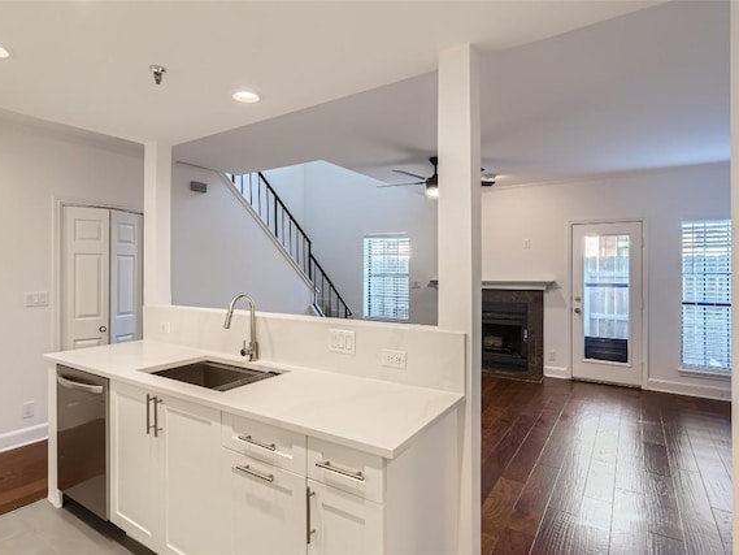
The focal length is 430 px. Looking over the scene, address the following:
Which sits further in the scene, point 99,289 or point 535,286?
point 535,286

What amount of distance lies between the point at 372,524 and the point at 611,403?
165 inches

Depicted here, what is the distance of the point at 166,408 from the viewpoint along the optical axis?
190 centimetres

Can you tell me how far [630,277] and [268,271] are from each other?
14.8 ft

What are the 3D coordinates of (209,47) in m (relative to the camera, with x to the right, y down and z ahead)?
(-0.68, -0.98, 1.79)

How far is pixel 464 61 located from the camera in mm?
1781

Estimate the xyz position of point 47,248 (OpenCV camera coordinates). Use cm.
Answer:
(-268, -24, 345)

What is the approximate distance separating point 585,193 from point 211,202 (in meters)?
4.58

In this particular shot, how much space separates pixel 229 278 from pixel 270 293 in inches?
30.0

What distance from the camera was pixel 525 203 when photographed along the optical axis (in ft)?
19.2

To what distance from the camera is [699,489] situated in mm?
2768

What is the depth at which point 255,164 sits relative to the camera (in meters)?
4.58

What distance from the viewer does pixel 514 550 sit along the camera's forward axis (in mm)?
2166

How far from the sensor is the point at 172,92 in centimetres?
225

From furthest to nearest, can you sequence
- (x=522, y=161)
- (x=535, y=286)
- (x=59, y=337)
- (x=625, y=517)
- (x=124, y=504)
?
(x=535, y=286) → (x=522, y=161) → (x=59, y=337) → (x=625, y=517) → (x=124, y=504)

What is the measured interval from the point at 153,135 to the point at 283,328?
5.76 ft

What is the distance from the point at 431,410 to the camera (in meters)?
1.59

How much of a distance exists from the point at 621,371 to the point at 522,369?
44.4 inches

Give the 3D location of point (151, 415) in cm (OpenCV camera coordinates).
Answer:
(-101, 64, 194)

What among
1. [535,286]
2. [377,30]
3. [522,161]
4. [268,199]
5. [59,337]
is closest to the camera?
[377,30]

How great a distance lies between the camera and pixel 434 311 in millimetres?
6634

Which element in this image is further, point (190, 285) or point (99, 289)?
point (190, 285)

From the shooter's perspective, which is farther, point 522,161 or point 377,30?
point 522,161
